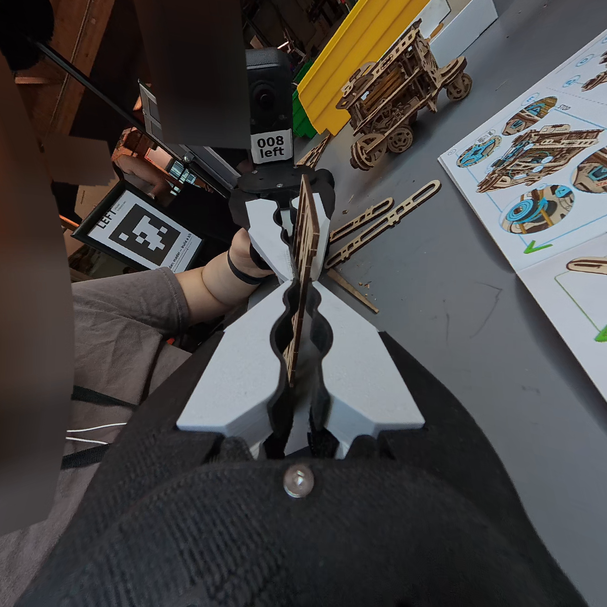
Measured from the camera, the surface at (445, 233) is 18.4 centimetres away.
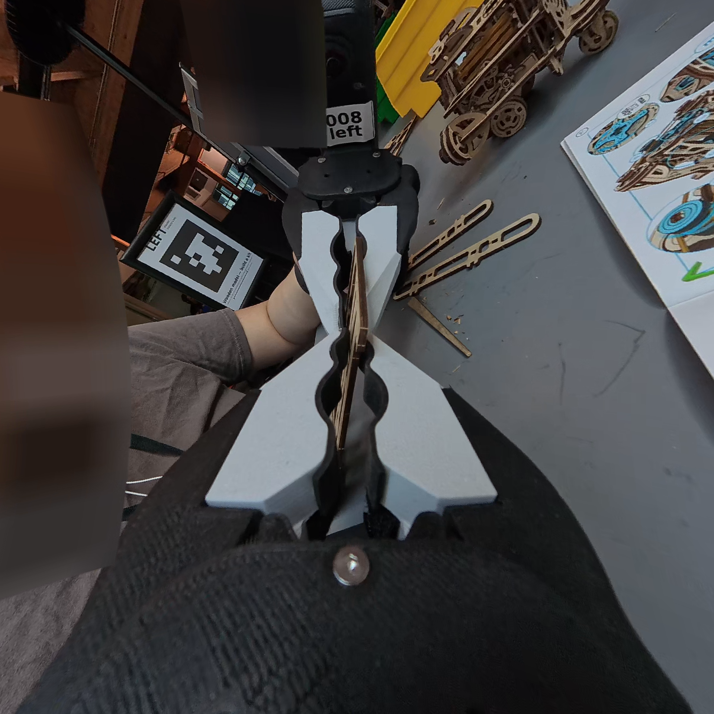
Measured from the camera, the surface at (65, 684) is 4.1 centimetres away.
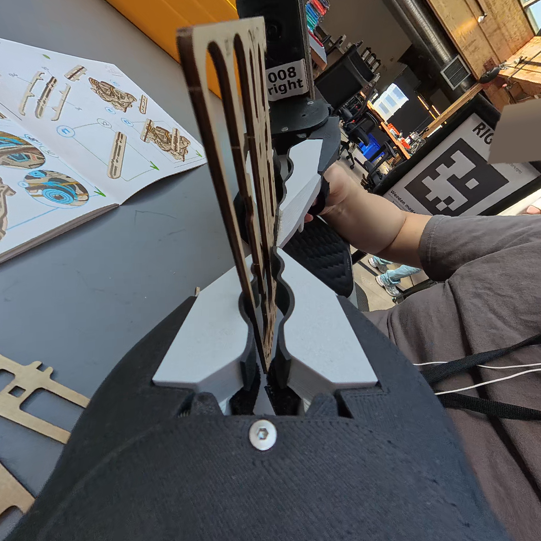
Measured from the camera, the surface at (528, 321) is 24.3 centimetres away.
